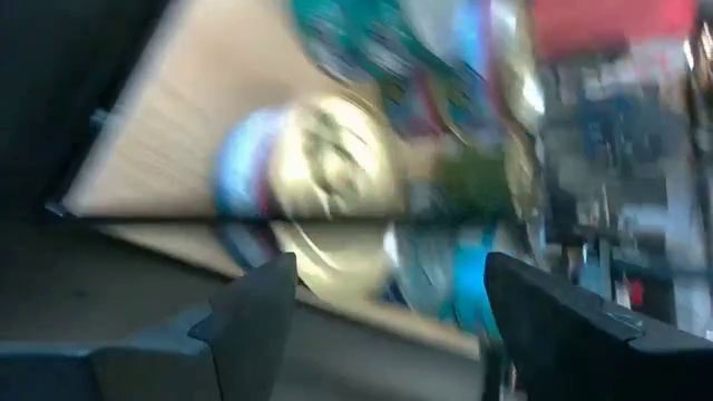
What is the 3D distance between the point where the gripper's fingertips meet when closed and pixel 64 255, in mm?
122

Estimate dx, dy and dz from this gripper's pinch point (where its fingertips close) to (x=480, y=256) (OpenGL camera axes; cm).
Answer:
(7.6, -1.8, -14.7)

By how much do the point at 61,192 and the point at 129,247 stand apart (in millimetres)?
32

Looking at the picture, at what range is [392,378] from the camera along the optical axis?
309 mm

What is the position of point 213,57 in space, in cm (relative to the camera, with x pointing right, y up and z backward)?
(-5.8, 5.8, -14.2)

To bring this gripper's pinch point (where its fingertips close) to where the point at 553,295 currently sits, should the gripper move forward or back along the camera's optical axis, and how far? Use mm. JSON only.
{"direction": "back", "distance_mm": 34}

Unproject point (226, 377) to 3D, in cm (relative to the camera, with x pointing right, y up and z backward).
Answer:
(-2.3, -3.0, -6.2)

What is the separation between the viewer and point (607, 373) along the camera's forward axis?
6.1cm

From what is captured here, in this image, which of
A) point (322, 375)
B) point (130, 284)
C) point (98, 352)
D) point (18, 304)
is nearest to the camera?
point (98, 352)

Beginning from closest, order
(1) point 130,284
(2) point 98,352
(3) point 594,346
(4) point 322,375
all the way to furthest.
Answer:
(2) point 98,352
(3) point 594,346
(1) point 130,284
(4) point 322,375

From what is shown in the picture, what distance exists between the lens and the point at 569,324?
70 mm

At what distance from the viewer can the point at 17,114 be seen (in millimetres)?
123

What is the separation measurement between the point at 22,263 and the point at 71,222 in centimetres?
1.9

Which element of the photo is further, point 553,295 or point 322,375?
point 322,375

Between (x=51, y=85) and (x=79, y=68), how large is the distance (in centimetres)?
1.2

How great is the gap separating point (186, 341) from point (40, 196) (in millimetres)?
114

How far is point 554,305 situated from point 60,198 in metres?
0.162

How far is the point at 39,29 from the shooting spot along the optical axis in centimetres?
12.7

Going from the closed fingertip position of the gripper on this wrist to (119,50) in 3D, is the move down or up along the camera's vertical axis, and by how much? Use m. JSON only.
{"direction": "up", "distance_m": 0.081}

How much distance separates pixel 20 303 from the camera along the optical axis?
12.3cm

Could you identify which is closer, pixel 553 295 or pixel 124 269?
pixel 553 295

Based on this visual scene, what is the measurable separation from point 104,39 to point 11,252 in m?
0.085

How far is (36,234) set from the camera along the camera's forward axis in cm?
12.6

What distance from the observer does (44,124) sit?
12.8 cm

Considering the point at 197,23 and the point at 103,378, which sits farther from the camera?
the point at 197,23

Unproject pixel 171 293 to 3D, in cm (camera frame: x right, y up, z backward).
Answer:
(-8.6, -4.1, -16.4)

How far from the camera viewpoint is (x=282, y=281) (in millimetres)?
89
